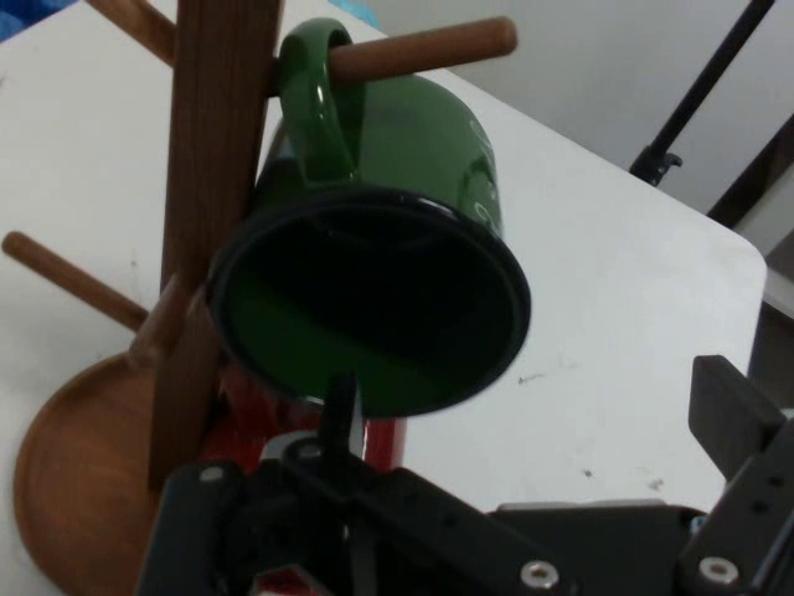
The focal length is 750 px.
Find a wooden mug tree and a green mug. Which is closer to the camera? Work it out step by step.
Wooden mug tree: at (106, 441), depth ≈ 37.5 cm
Green mug: at (367, 266), depth ≈ 26.0 cm
Comparison: 26.0 < 37.5
Closer to the camera: green mug
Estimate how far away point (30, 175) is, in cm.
47.6
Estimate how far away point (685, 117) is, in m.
0.79
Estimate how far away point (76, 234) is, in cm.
45.9
